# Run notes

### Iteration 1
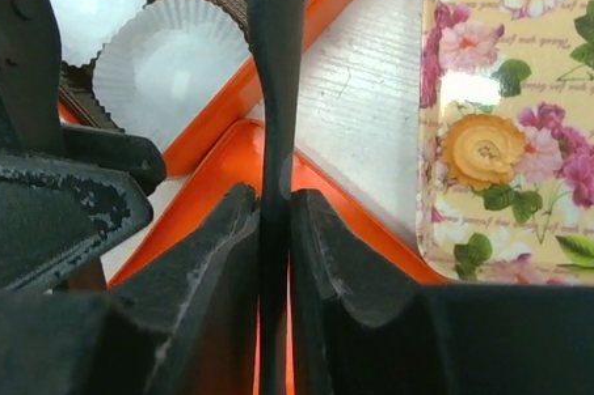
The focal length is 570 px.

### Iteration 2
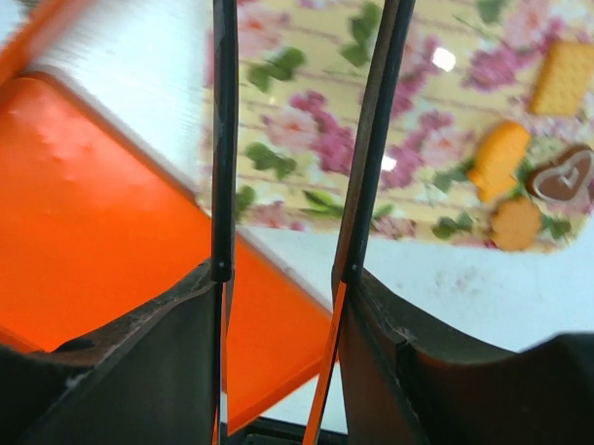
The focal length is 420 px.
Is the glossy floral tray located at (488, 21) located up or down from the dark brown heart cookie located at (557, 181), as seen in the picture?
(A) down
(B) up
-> B
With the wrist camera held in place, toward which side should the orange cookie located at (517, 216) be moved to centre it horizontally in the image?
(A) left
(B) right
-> A
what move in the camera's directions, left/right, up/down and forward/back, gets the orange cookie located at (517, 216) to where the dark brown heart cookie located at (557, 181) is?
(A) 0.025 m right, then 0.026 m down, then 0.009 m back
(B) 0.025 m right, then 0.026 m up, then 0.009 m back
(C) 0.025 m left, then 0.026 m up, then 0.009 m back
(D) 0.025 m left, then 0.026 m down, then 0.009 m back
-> B
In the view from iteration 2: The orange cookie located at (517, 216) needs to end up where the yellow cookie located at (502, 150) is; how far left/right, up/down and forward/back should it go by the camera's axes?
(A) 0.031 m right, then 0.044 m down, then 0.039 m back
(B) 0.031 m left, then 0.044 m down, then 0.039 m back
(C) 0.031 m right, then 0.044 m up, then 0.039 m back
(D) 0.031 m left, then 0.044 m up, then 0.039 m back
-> D
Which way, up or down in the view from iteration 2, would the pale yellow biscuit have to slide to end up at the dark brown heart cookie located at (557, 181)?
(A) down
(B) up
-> A
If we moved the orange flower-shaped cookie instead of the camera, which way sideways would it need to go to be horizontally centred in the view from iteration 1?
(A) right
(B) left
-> B
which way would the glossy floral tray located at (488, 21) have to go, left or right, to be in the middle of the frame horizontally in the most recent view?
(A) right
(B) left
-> B
